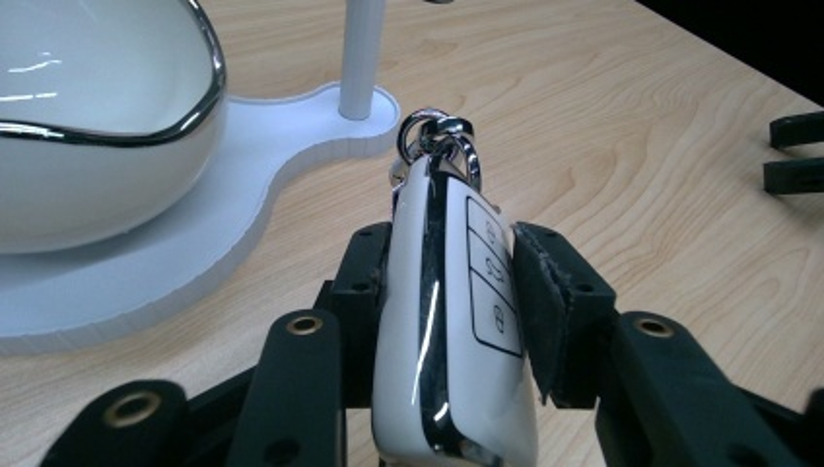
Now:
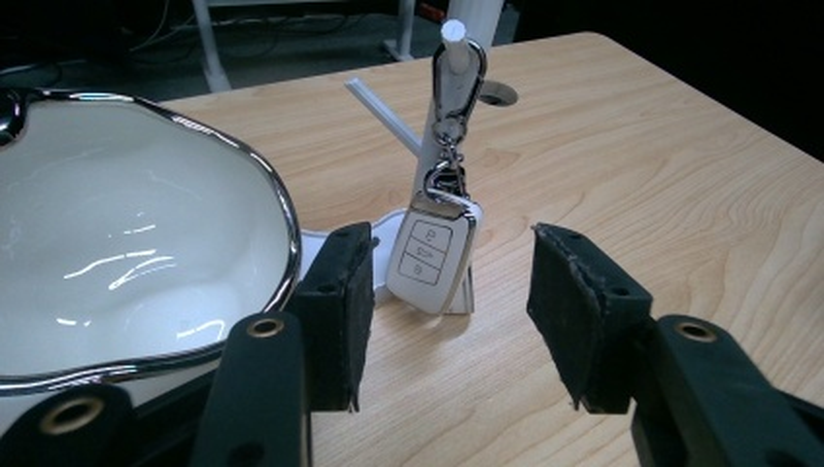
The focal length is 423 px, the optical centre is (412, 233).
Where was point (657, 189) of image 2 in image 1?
[589, 76]
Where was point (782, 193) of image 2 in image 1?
[700, 82]
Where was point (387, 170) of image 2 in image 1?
[323, 55]
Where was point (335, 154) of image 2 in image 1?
[267, 40]
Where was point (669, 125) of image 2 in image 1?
[601, 25]
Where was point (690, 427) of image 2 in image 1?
on the gripper
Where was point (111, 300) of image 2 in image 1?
hidden
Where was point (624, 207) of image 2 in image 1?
[557, 90]
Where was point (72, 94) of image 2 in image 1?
out of view
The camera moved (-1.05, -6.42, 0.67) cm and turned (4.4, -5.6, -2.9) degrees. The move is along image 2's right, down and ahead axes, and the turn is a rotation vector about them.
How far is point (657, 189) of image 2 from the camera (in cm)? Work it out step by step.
Match in image 1: (589, 76)
Lens distortion: small
Without the rotation = (589, 76) rotated by (-4.4, 5.6, 2.9) degrees = (642, 116)
Disparity in y = 116 - 189 = -73 px
Pixels from centre = 116 - 233 = -117 px
Depth = (focal length * move down - pixels from centre * move ahead) / disparity = (423 * (-6.42) - (-117) * 0.67) / (-73) = (-2715.66 - (-78.39)) / (-73) = -2637.27 / (-73) = 36.1 cm
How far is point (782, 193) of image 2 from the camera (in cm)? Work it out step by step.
Match in image 1: (700, 82)
Lens distortion: small
Without the rotation = (700, 82) rotated by (-4.4, 5.6, 2.9) degrees = (764, 124)
Disparity in y = 124 - 193 = -69 px
Pixels from centre = 124 - 233 = -109 px
Depth = (focal length * move down - pixels from centre * move ahead) / disparity = (423 * (-6.42) - (-109) * 0.67) / (-69) = (-2715.66 - (-73.03)) / (-69) = -2642.63 / (-69) = 38.3 cm
